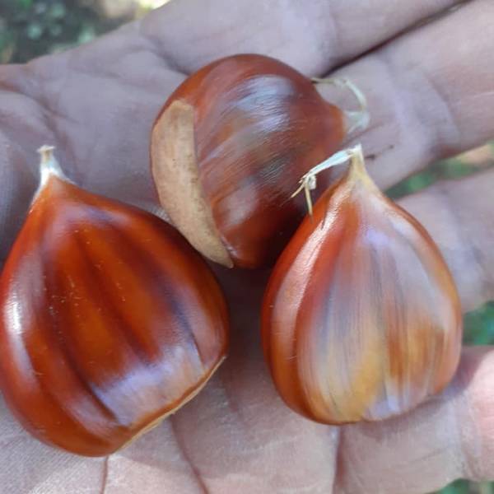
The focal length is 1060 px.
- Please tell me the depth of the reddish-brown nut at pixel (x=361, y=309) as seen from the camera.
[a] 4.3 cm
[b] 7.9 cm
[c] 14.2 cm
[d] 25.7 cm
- c
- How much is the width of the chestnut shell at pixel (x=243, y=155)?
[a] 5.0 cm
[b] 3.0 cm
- b
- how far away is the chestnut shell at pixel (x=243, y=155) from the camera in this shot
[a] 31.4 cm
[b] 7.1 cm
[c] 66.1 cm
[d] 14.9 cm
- d
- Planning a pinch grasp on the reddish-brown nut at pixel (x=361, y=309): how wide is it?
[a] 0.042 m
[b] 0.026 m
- b
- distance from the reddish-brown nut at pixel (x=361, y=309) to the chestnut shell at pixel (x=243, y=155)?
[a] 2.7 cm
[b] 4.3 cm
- a
